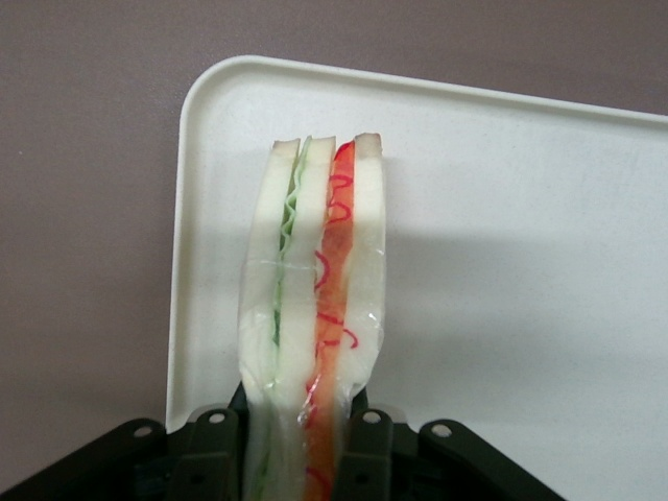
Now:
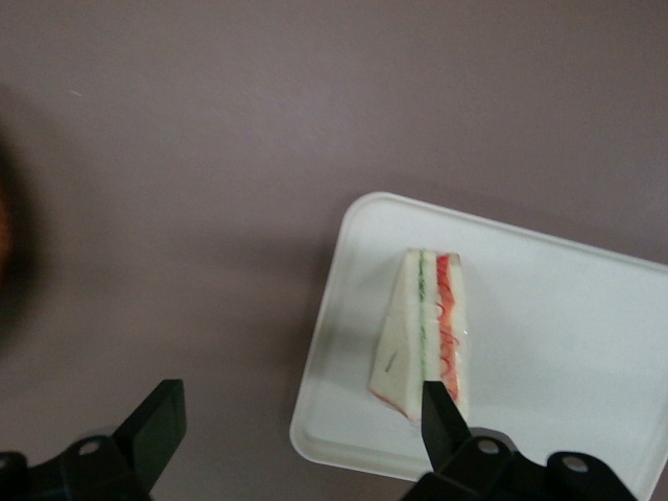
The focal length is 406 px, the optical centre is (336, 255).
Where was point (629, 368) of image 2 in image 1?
out of view
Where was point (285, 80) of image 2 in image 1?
out of view
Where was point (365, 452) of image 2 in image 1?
out of view
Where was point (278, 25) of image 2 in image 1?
out of view
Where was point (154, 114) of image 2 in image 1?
out of view
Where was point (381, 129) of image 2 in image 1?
out of view
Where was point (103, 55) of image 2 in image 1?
out of view
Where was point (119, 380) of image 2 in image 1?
out of view
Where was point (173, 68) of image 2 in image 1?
out of view
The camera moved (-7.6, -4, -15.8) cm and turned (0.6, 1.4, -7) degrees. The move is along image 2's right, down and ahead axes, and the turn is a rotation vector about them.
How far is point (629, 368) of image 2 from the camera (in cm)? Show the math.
In image 1: out of view, so can't triangulate
Estimated depth ≈ 39.3 cm
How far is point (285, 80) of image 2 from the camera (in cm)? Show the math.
In image 1: out of view, so can't triangulate
Estimated depth ≈ 33.4 cm
